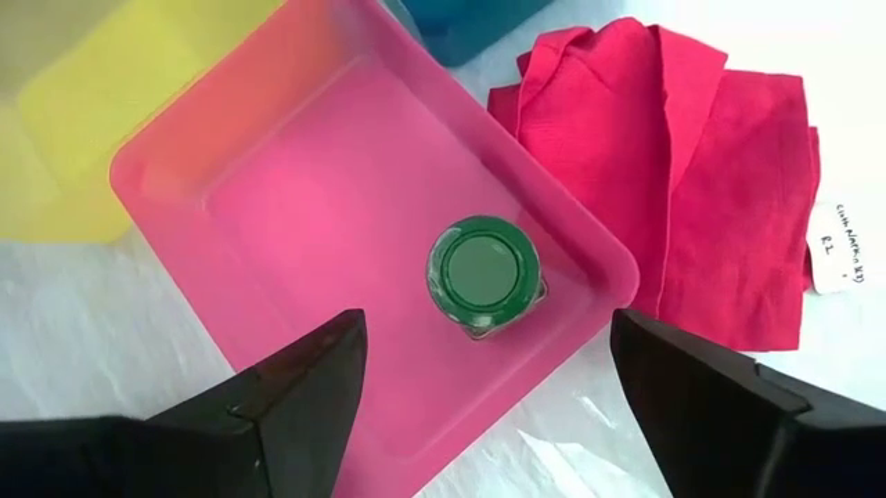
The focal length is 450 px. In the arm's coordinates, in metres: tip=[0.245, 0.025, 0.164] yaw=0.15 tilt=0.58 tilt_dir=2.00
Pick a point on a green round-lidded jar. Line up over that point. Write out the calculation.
Green round-lidded jar: pixel (483, 274)
Where the gripper would land: (506, 332)
Offset right in the picture ≈ -0.008 m
Offset up in the picture ≈ 0.021 m
Picture right, in the arm's axes = (cos(yaw), sin(yaw)) = (cos(0.15), sin(0.15)) = (0.989, 0.149)
Picture up, in the arm's axes = (-sin(yaw), cos(yaw)) = (-0.149, 0.989)
Move = offset right · picture right + offset up · picture up = -0.008 · (0.989, 0.149) + 0.021 · (-0.149, 0.989) = (-0.011, 0.020) m
Goal = tip + move = (0.245, 0.025) + (-0.011, 0.020) = (0.234, 0.045) m
Length of the move = √((-0.011)² + 0.020²) = 0.023 m
Lined up already (within 0.02 m)? 0.023 ≥ 0.02, so no
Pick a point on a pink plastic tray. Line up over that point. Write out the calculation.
Pink plastic tray: pixel (182, 180)
Where the gripper would land: (506, 332)
Offset right in the picture ≈ -0.222 m
Offset up in the picture ≈ 0.103 m
Picture right, in the arm's axes = (cos(yaw), sin(yaw)) = (cos(0.15), sin(0.15)) = (0.989, 0.149)
Picture up, in the arm's axes = (-sin(yaw), cos(yaw)) = (-0.149, 0.989)
Move = offset right · picture right + offset up · picture up = -0.222 · (0.989, 0.149) + 0.103 · (-0.149, 0.989) = (-0.235, 0.069) m
Goal = tip + move = (0.245, 0.025) + (-0.235, 0.069) = (0.010, 0.094) m
Length of the move = √((-0.235)² + 0.069²) = 0.245 m
Lined up already (within 0.02 m)? 0.245 ≥ 0.02, so no
